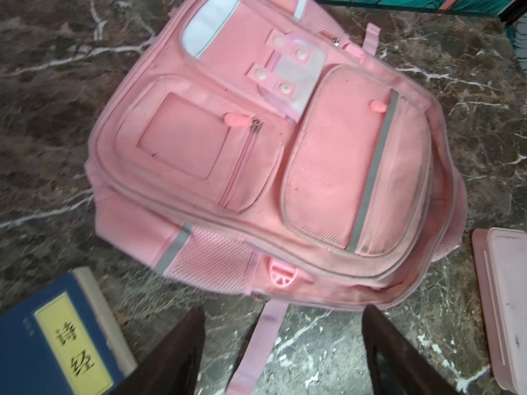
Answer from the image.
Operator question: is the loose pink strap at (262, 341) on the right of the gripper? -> no
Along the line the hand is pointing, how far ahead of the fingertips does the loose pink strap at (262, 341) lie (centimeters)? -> 8.9
